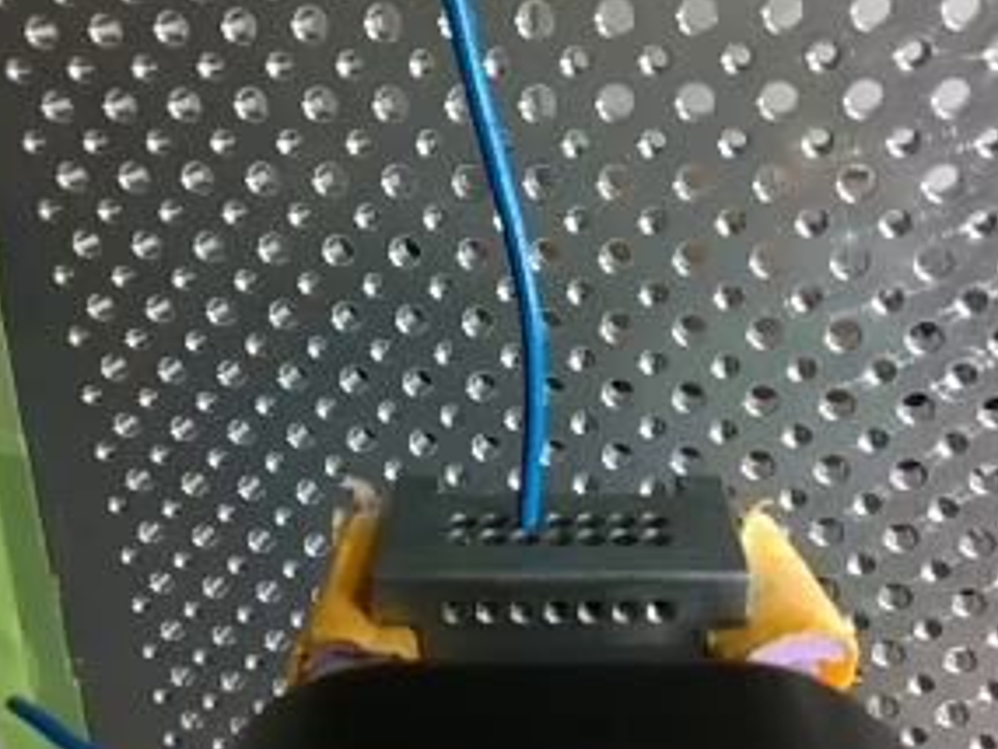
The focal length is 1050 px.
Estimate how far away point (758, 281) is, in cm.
27.9
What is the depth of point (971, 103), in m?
0.251
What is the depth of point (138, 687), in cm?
39.2
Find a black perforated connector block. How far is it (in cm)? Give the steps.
Pixel: (611, 586)
Opposite edges: (372, 570), (744, 570)
Span in pixels = 744 - 372 = 372 px
Physical span ~ 4.1 cm
Depth = focal length * physical span / span in pixels = 1050 * 4.1 / 372 = 11.6 cm
